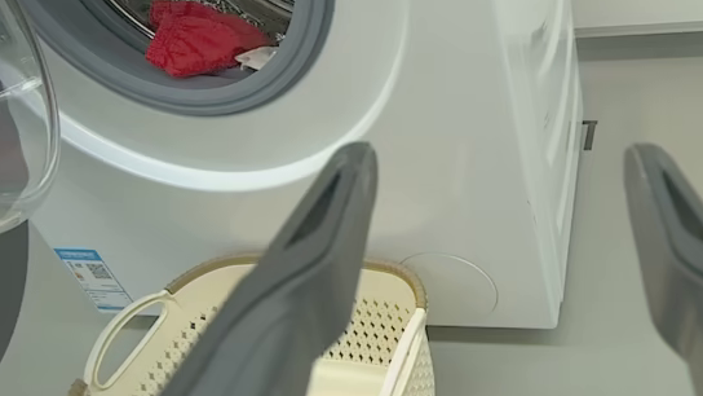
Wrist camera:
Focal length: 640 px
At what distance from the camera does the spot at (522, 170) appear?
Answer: About 50.3 cm.
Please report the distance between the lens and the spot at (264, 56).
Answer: About 62.0 cm.
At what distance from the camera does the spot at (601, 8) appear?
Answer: About 97.4 cm.
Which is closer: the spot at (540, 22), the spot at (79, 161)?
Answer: The spot at (540, 22).
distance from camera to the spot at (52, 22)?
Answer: About 61.1 cm.
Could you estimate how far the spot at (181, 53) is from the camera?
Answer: About 63.0 cm.
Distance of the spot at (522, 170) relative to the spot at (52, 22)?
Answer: About 43.9 cm.
